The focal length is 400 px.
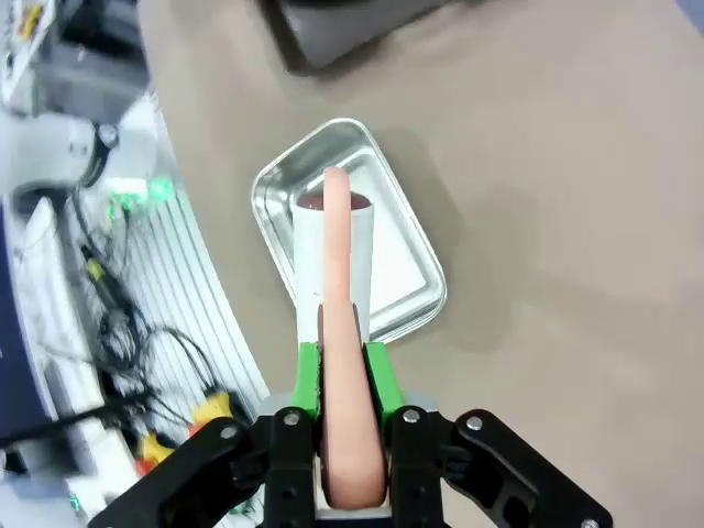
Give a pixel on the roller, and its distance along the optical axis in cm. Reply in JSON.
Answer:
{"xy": [331, 248], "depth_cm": 16.5}

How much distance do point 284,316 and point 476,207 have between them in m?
0.222

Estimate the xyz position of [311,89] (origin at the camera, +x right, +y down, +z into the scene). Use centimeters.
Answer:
(-4.4, -19.2, 38.9)

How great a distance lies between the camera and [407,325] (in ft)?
1.032

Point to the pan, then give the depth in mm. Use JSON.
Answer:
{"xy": [407, 259], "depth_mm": 356}

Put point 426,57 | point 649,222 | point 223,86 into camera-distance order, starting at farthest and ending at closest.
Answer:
point 223,86 > point 426,57 > point 649,222

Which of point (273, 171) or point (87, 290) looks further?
point (87, 290)

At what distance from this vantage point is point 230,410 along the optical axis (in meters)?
0.598

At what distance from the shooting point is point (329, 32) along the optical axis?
373mm

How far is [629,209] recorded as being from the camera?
27.6 cm

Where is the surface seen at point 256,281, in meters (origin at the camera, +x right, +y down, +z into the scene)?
(-0.105, 0.010, 0.425)

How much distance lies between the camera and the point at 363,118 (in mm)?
368

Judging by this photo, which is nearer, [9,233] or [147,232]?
[147,232]

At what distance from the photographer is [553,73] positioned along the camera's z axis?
0.965 ft

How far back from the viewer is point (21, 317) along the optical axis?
79.4 centimetres

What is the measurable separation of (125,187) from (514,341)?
0.678 metres

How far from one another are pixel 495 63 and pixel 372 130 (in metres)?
0.135

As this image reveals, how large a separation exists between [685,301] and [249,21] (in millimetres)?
561

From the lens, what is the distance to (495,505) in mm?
93
